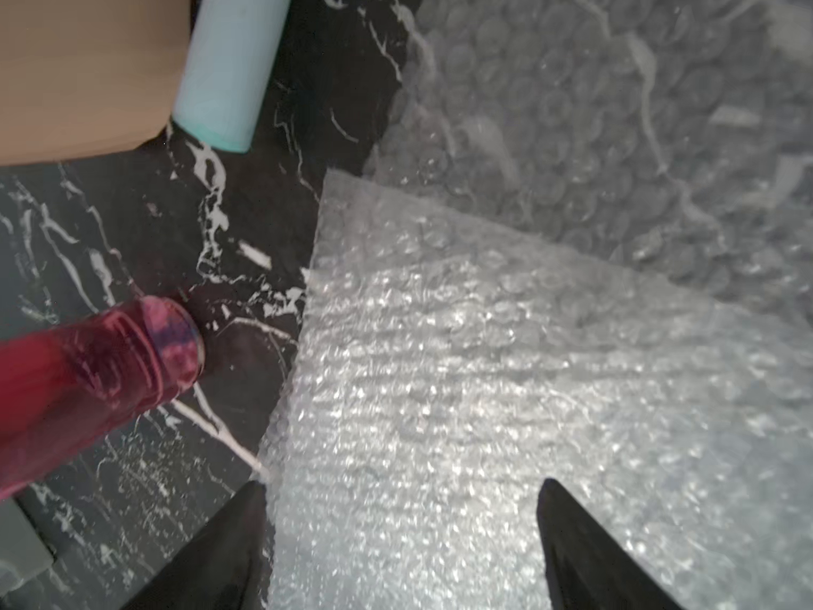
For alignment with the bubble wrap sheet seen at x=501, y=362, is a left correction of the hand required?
no
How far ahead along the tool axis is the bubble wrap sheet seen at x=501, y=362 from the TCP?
around 5.0 centimetres
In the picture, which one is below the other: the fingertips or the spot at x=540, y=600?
the spot at x=540, y=600
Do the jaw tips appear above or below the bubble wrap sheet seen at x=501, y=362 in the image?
below
